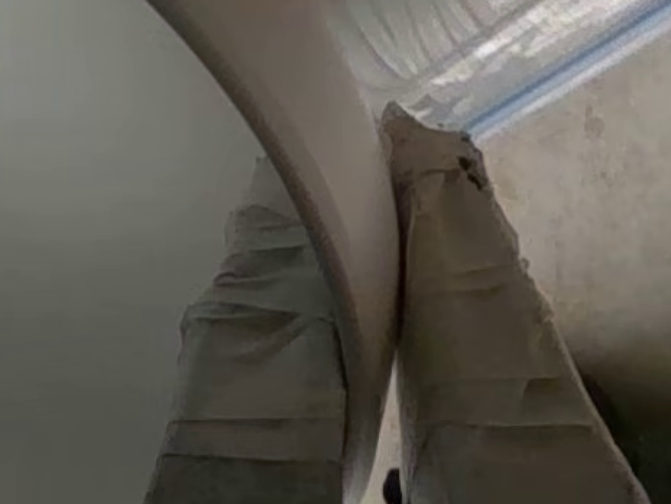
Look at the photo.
point (441, 45) or point (651, 196) nearer to camera
Use a full sentence. Of point (441, 45) and point (651, 196), the shallower in depth is point (441, 45).
camera to point (652, 367) distance pls
Give it in centimetres. No need to be exact. Use a full sentence. Point (652, 367) is at a depth of 70cm.
Estimate depth: point (624, 187). Give it in centimetres. No need to be exact. Use a full sentence. The range from the camera to point (624, 187) is 64cm.
Measure point (651, 196) to point (441, 45), straight line. Give it in centimetres. No need to be exact. Use a full sentence. The 3D distance between point (651, 196) and point (441, 45) comes to 34cm.
how much further back is point (524, 181) compared to point (477, 74)
Give it in centimetres. No need to be exact. Use a full sentence. The depth of point (524, 181) exceeds that of point (477, 74) by 32cm.
distance camera point (665, 12)
Give it in centimetres. No need to be exact. Use a full sentence. Point (665, 12) has a depth from the camera of 33cm.
